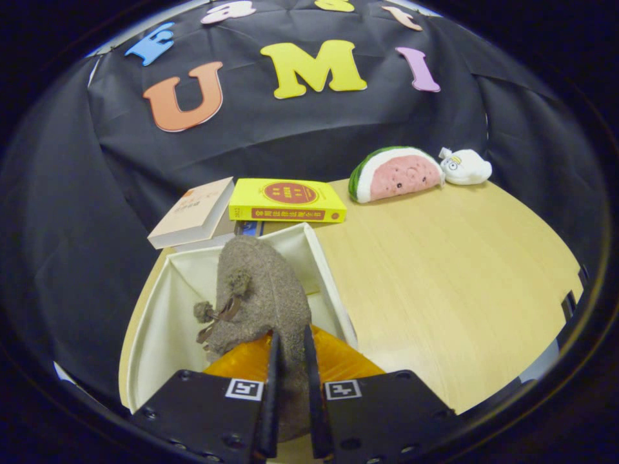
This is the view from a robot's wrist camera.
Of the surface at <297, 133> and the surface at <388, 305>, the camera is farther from the surface at <297, 133>.
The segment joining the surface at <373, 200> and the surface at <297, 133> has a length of 40.6 centimeters.
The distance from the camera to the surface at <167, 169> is 65.6 centimeters.
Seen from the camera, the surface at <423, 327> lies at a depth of 23.4 centimeters.
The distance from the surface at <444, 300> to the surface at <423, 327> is 6.5 centimeters.
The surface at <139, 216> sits 71.6 centimeters from the camera.
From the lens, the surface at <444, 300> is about 26.1 centimeters away.
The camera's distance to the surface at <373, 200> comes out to 54.3 centimeters.
